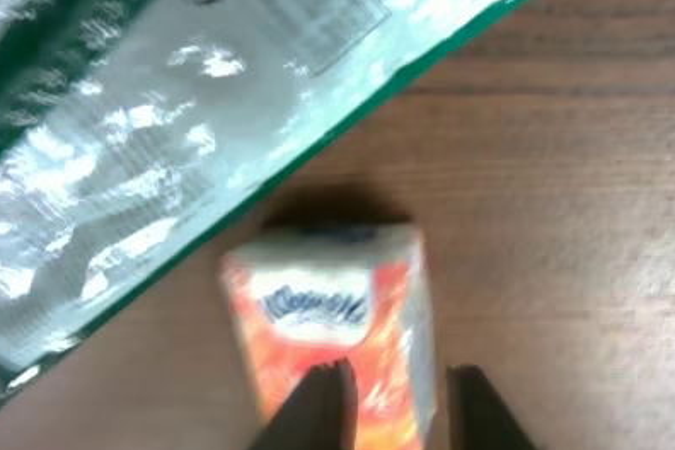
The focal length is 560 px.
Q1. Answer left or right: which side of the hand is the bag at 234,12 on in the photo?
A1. left

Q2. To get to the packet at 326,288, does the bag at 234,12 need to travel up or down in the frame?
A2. down

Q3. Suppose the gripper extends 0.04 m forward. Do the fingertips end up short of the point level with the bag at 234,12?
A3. yep

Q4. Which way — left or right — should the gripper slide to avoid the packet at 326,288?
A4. right

